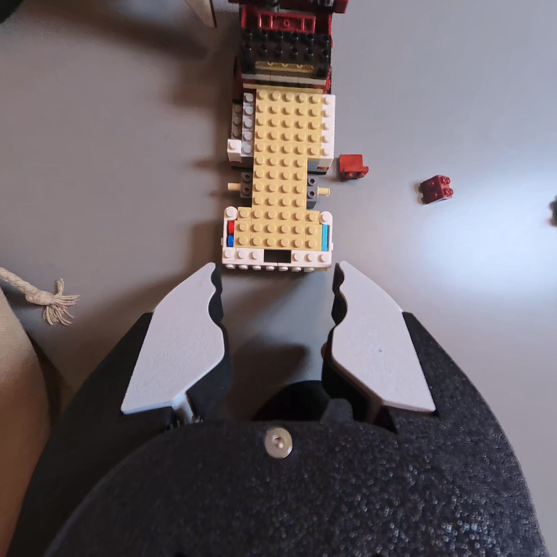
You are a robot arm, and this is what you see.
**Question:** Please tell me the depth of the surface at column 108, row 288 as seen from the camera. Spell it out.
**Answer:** one hundred fifty millimetres

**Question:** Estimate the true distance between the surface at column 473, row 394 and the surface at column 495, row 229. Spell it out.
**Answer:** one hundred fifty-nine millimetres

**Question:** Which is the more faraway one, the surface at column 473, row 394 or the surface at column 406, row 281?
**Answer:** the surface at column 406, row 281

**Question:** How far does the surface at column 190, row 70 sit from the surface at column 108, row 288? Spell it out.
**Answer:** one hundred fifty-six millimetres

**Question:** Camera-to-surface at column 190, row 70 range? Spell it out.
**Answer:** one hundred fifty-nine millimetres

